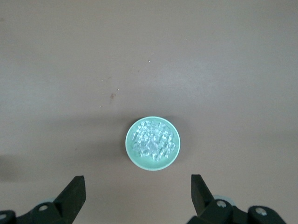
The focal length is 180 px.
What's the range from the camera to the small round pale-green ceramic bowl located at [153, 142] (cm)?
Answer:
Approx. 47.1 centimetres.
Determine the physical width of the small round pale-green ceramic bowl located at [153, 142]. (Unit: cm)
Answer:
Approx. 13.6 centimetres.
